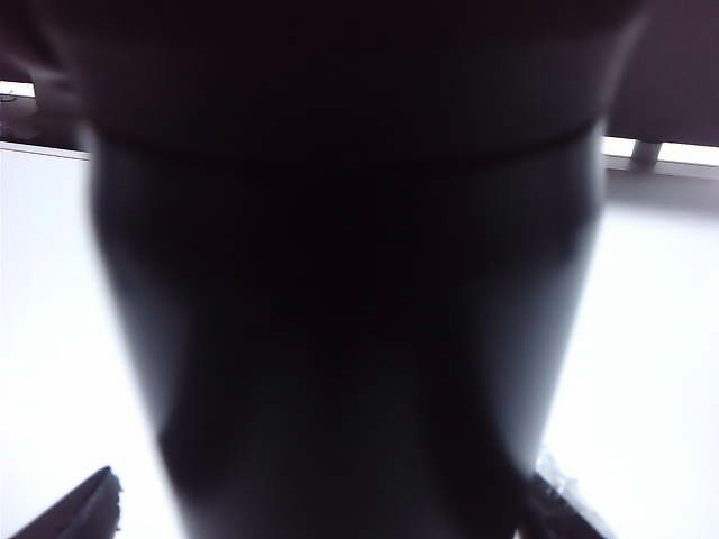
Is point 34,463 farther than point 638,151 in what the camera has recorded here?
No

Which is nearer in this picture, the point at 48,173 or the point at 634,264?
the point at 634,264

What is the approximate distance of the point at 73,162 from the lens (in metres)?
0.519

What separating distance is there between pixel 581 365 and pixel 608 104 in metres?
0.289

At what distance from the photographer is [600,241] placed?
0.381 m

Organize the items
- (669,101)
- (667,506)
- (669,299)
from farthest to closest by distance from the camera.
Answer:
(669,101) → (669,299) → (667,506)

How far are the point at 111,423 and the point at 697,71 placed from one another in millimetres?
495

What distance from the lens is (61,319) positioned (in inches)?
12.18

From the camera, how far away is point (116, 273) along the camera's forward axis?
34.9cm

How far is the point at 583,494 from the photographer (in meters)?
0.211

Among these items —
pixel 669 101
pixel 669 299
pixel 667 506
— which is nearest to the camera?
pixel 667 506

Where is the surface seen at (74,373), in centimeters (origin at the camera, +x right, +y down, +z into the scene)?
(-15.4, 5.6, 27.1)

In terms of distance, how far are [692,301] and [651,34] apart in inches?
9.31

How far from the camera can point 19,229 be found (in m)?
0.404

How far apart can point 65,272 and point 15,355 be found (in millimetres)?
84

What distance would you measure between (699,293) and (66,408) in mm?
371

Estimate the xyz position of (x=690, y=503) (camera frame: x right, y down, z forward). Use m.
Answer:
(0.132, 0.096, 0.208)

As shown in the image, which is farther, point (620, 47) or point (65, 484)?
point (620, 47)

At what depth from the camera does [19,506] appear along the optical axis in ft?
0.680

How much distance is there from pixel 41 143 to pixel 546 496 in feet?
2.136

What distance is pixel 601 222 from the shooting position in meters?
0.407

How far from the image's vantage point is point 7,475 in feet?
0.720

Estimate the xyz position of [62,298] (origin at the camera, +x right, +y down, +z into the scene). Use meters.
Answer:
(-0.193, 0.019, 0.327)
